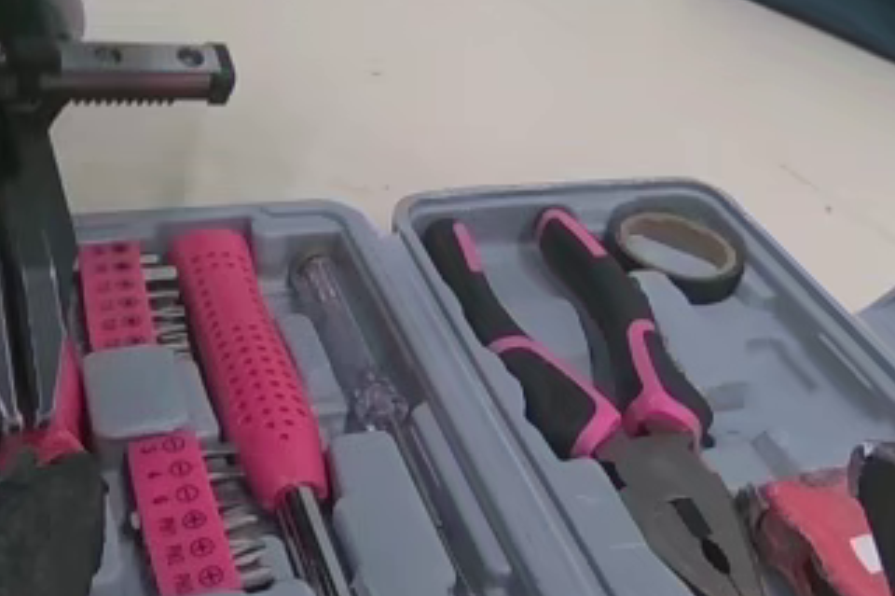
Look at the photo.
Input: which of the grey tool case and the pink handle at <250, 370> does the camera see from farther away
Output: the grey tool case
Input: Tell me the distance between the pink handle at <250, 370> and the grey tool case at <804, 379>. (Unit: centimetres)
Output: 15.2 cm
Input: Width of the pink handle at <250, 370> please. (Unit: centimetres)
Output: 2.1 cm
